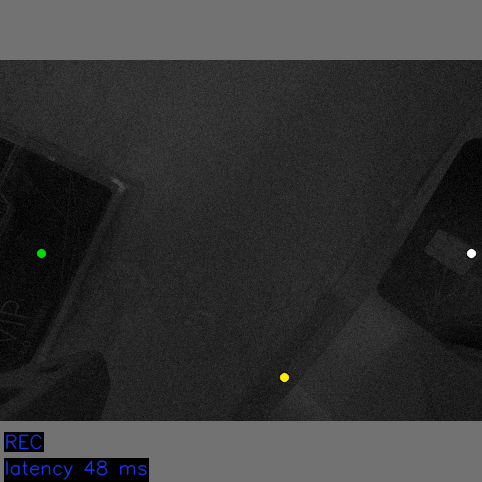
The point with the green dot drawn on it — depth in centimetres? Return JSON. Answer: {"estimate_cm": 13}
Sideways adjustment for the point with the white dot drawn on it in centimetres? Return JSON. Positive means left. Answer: {"left_cm": -6}
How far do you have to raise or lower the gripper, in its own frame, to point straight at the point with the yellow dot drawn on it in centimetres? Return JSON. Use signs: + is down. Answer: {"down_cm": 2}
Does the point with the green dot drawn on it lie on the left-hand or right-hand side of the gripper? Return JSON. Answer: {"estimate": "left"}
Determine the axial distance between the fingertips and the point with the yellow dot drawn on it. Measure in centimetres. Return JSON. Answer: {"estimate_cm": 1}
